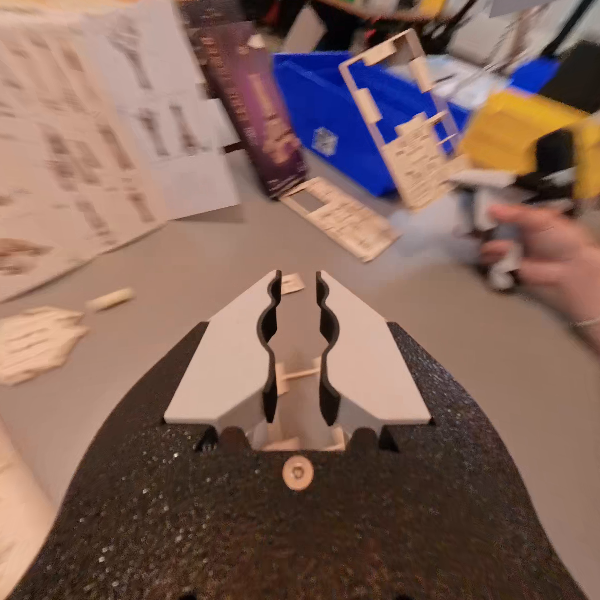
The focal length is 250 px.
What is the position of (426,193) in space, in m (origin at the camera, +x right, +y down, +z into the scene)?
(0.140, -0.118, 0.279)

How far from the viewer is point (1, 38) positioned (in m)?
0.182

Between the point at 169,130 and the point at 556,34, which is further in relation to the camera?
the point at 556,34

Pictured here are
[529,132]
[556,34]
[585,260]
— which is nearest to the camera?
[585,260]

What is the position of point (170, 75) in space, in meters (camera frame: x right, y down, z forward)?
(-0.115, -0.199, 0.223)

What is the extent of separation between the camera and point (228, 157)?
0.403m

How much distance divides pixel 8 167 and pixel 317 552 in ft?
1.041

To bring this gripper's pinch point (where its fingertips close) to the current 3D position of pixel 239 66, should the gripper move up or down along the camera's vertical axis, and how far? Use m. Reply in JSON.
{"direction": "up", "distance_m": 0.263}

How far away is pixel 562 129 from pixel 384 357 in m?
0.421

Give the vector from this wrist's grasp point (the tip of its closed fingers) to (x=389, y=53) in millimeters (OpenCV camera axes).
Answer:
(92, -238, 106)

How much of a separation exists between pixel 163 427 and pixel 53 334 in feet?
0.707

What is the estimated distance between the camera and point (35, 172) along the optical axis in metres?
0.209

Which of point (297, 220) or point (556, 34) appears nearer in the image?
point (297, 220)

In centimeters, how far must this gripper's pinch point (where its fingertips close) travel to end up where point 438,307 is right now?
22.2

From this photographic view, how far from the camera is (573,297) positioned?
0.292 metres

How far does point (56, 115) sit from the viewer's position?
0.209 meters

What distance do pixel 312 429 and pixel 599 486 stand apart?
253 millimetres

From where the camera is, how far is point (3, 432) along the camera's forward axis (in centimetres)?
16.4

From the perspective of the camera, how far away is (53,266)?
0.749 ft

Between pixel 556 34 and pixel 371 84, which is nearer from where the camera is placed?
pixel 371 84

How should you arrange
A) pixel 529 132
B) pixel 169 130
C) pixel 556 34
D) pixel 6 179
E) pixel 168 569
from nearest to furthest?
pixel 168 569
pixel 6 179
pixel 169 130
pixel 529 132
pixel 556 34

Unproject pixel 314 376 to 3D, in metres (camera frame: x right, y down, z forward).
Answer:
(0.013, 0.068, 0.225)

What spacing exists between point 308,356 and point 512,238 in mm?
293

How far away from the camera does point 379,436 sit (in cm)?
6.4

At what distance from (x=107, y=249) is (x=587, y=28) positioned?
566.7 centimetres

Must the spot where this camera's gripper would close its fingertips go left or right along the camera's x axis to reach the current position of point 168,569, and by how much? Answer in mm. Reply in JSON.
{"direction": "left", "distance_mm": 20}

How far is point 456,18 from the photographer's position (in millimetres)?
3157
